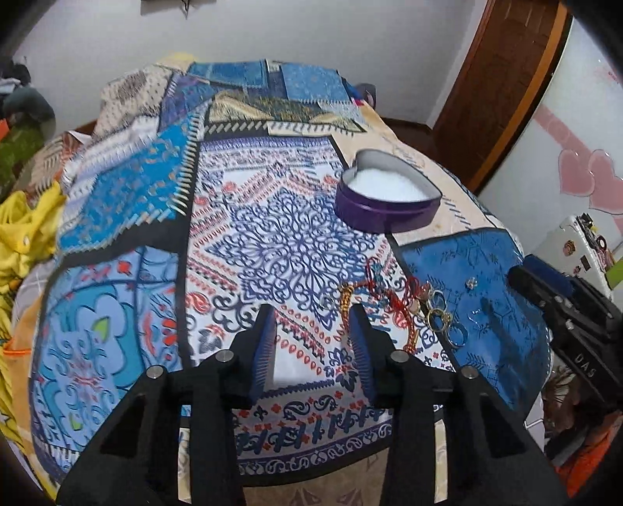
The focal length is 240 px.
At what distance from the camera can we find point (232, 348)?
8.2cm

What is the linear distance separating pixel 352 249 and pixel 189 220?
0.441 ft

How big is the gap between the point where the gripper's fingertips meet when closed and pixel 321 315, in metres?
0.03

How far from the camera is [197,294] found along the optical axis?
0.13m

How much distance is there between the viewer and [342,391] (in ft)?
0.40

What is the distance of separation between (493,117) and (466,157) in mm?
447

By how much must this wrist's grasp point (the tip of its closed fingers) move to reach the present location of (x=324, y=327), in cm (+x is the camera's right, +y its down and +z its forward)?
(0.8, 1.5, 2.0)

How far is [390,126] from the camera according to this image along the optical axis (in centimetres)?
178.7

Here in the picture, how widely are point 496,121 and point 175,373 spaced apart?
2.08 m

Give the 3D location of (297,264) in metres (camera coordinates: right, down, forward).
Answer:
(-0.011, 0.010, 0.178)

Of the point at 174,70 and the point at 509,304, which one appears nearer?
the point at 509,304

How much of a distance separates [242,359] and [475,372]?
3.30 inches

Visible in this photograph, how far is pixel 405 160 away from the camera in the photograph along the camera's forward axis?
0.29 meters

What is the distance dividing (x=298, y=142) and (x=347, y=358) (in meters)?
0.25

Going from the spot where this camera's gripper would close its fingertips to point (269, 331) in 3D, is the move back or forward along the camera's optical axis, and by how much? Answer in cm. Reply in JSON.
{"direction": "back", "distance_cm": 2.5}

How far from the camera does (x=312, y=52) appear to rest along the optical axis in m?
1.08

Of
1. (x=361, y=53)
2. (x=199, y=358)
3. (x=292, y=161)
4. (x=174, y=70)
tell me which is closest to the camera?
(x=199, y=358)

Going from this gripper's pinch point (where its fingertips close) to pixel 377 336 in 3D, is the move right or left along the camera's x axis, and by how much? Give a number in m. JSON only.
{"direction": "right", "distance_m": 0.027}

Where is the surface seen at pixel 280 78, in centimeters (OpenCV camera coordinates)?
(-9.8, -53.1, 59.3)

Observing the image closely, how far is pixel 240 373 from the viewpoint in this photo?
7.1 cm

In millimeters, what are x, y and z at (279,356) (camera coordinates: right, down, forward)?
(-18, 59, 123)

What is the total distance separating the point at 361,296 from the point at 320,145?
0.20m

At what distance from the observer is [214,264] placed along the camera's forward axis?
15.5 cm

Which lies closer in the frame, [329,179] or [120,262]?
[120,262]

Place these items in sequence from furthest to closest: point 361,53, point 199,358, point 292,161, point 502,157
1. point 361,53
2. point 502,157
3. point 292,161
4. point 199,358

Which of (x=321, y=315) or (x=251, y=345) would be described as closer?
(x=251, y=345)

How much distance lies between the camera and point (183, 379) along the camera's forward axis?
0.213 feet
